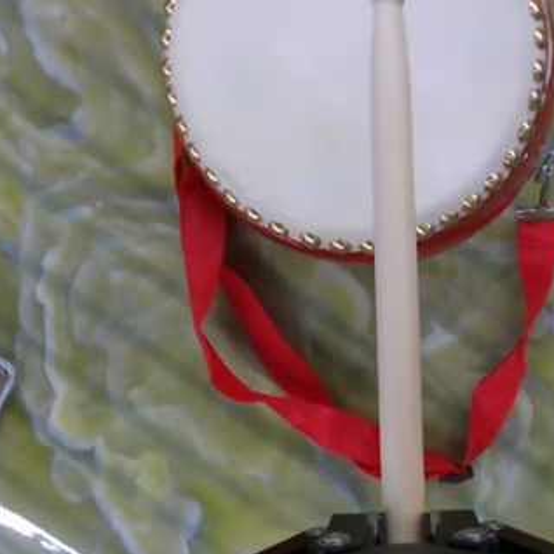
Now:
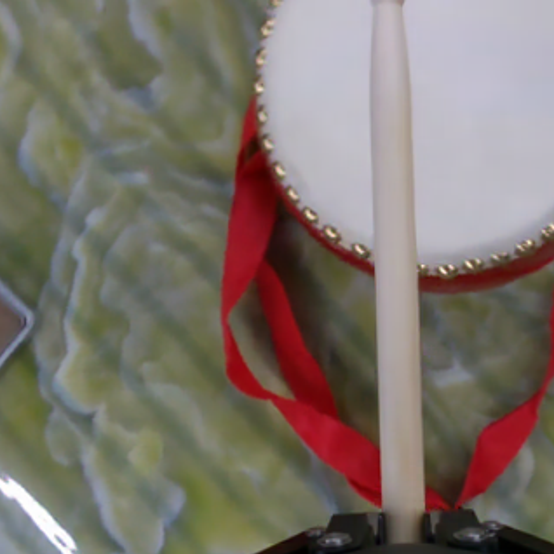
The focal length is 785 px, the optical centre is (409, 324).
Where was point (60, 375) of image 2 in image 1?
[53, 418]
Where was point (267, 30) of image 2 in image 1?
[167, 40]
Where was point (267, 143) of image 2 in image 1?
[193, 152]
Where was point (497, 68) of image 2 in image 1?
[403, 29]
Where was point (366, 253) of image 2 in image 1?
[320, 243]
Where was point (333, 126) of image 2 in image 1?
[254, 122]
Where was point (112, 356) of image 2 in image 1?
[99, 389]
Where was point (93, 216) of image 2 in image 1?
[48, 258]
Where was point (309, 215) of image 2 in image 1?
[251, 215]
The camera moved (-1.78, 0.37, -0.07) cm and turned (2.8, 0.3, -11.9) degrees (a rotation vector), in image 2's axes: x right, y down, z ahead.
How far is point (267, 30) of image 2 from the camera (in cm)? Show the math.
In image 1: (167, 40)
Lens distortion: small
Corrected for the turn = (167, 40) rotated by (-2.8, -0.3, 11.9) degrees = (226, 39)
Shift in x = 226 − 267 = -41 px
Pixels from centre = 226 − 409 = -183 px
Depth = (focal length × move right − pixels from centre × move ahead) / shift = (785 × (-1.78) − (-183) × (-0.07)) / (-41) = (-1397.3 − 12.81) / (-41) = -1410.11 / (-41) = 34.4 cm
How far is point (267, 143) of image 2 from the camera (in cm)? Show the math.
In image 1: (193, 152)
Lens distortion: small
Corrected for the turn = (193, 152) rotated by (-2.8, -0.3, 11.9) degrees = (227, 151)
Shift in x = 227 − 267 = -40 px
Pixels from centre = 227 − 409 = -182 px
Depth = (focal length × move right − pixels from centre × move ahead) / shift = (785 × (-1.78) − (-182) × (-0.07)) / (-40) = (-1397.3 − 12.74) / (-40) = -1410.04 / (-40) = 35.3 cm
